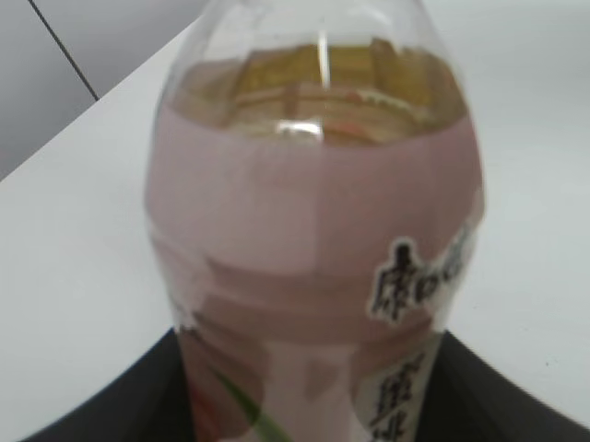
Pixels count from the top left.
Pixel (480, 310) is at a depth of 22.3 centimetres.
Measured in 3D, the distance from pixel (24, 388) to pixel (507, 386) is 25.8 centimetres.
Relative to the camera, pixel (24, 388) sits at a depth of 24.9 centimetres.
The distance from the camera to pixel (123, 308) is 26.9 centimetres.
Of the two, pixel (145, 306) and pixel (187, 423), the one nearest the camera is pixel (187, 423).
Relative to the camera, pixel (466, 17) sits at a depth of 40.0 centimetres.
